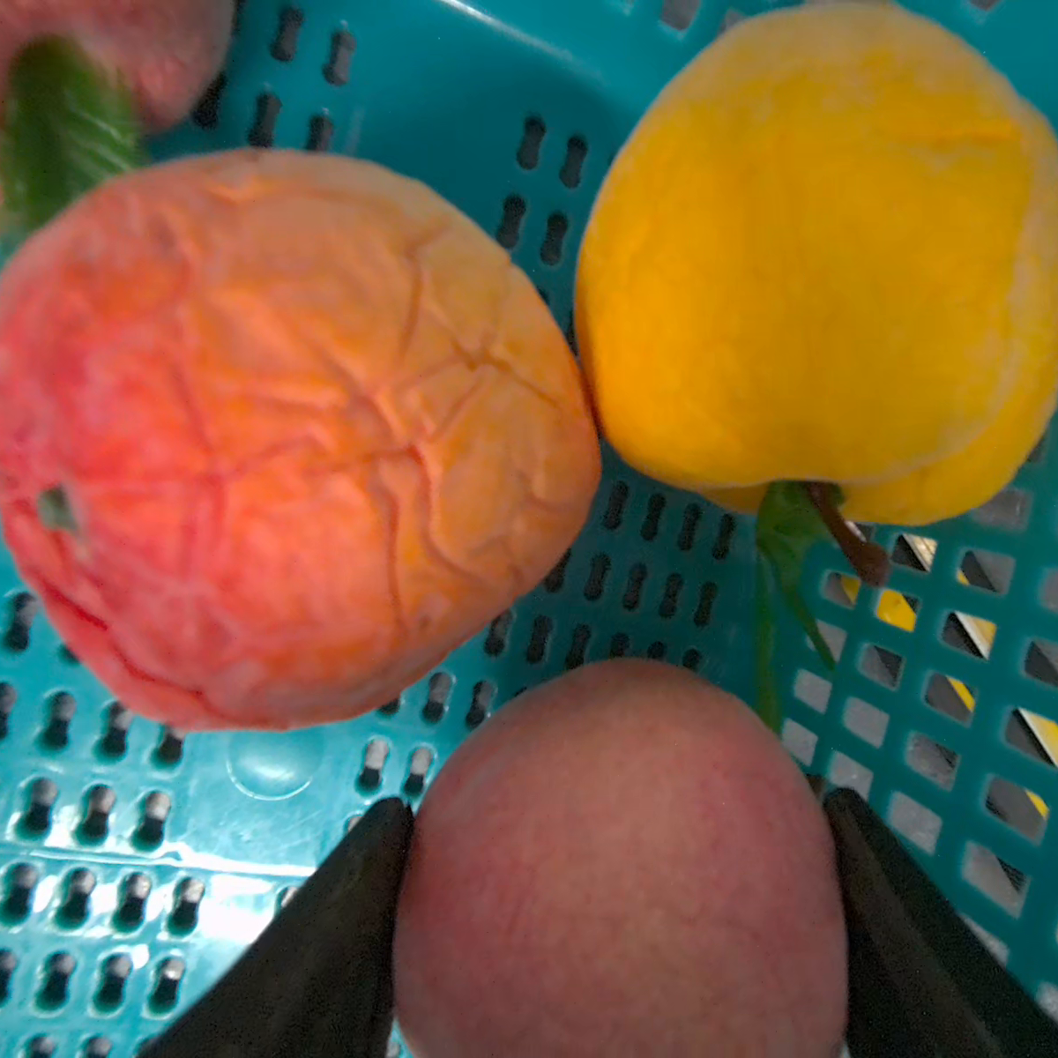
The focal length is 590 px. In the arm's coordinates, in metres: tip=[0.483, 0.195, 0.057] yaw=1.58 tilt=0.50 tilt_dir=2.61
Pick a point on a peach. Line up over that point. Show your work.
Peach: pixel (621, 860)
Where the gripper would land: (616, 850)
Gap right in the picture ≈ -0.006 m
Gap up in the picture ≈ 0.013 m
Picture right, in the arm's axes = (cos(yaw), sin(yaw)) = (cos(1.58), sin(1.58)) = (-0.009, 1.000)
Picture up, in the arm's axes = (-sin(yaw), cos(yaw)) = (-1.000, -0.009)
Move = gap right * picture right + gap up * picture up = -0.006 * (-0.009, 1.000) + 0.013 * (-1.000, -0.009) = (-0.013, -0.006) m
Target = tip + move = (0.483, 0.195) + (-0.013, -0.006) = (0.470, 0.189) m
Length of the move = sqrt((-0.013)^2 + (-0.006)^2) = 0.014 m
Lined up before moving (within 0.02 m)? 0.014 < 0.02, so yes
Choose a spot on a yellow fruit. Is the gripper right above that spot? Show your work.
Yellow fruit: pixel (824, 267)
Where the gripper would land: (616, 850)
Gap right in the picture ≈ 0.016 m
Gap up in the picture ≈ 0.078 m
Picture right, in the arm's axes = (cos(yaw), sin(yaw)) = (cos(1.58), sin(1.58)) = (-0.009, 1.000)
Picture up, in the arm's axes = (-sin(yaw), cos(yaw)) = (-1.000, -0.009)
Move = gap right * picture right + gap up * picture up = 0.016 * (-0.009, 1.000) + 0.078 * (-1.000, -0.009) = (-0.078, 0.015) m
Target = tip + move = (0.483, 0.195) + (-0.078, 0.015) = (0.405, 0.210) m
Length of the move = sqrt((-0.078)^2 + 0.015^2) = 0.079 m
Lined up (within 0.02 m)? 0.079 >= 0.02, so no
